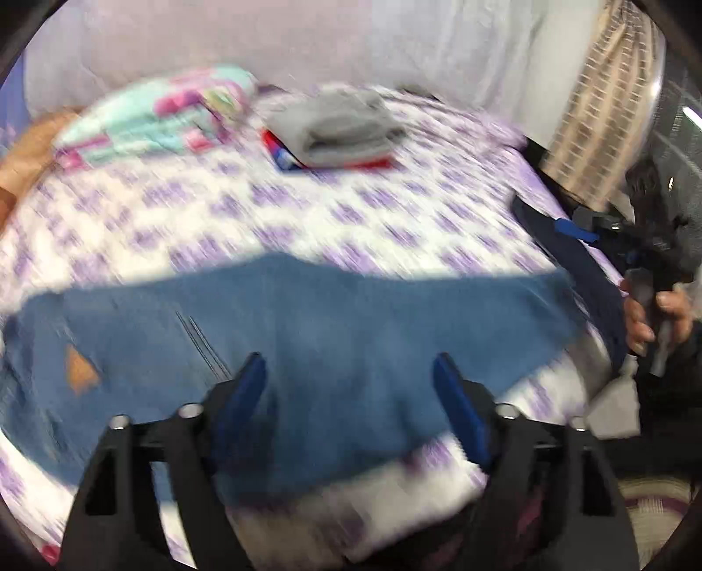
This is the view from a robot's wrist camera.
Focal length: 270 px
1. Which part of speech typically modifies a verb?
An adverb
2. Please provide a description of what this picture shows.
The picture shows a blue denim garment spread across a bed with a purple and white floral sheet, with folded fabrics further back, a gripper's two fingers in the foreground, and a person's hand holding a dark device at the right.
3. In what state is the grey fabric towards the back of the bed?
The grey fabric is folded and rests on top of other fabric.
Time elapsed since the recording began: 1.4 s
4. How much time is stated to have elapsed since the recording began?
1.4 seconds
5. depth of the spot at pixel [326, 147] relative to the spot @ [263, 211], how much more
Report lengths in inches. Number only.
3.6
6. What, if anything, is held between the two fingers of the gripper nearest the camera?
Nothing is held between the two fingers of the gripper nearest the camera.
